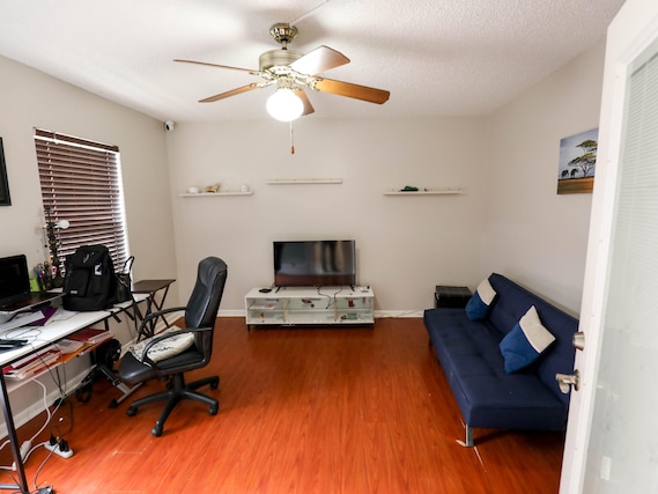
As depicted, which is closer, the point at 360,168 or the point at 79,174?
the point at 79,174

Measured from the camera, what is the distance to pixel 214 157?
3.87 metres

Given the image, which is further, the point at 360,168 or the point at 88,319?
the point at 360,168

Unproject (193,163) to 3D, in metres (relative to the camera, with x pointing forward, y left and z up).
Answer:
(3.91, 1.70, 1.06)

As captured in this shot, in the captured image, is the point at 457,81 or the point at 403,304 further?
the point at 403,304

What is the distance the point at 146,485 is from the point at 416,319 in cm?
313

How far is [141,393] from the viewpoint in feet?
8.24

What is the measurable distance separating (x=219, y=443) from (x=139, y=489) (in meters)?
0.44

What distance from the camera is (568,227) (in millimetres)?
2214

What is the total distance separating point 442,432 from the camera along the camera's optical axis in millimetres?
2015

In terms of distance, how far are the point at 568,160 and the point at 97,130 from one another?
13.1ft

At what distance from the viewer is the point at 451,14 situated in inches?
64.7

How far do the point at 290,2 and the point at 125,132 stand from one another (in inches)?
99.7

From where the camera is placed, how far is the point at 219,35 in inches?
73.2

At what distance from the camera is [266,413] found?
2.25m

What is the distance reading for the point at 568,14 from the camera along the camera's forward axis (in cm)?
165

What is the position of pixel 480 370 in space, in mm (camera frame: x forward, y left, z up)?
(2028, -1018, -827)

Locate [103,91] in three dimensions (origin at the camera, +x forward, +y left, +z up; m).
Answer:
(2.77, 2.00, 1.38)

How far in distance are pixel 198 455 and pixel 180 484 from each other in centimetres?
19

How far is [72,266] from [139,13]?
5.73ft

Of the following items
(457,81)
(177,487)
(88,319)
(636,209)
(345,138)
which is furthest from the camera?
(345,138)

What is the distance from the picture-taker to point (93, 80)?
8.22 ft

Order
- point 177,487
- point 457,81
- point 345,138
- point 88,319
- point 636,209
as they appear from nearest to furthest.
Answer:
point 636,209 < point 177,487 < point 88,319 < point 457,81 < point 345,138
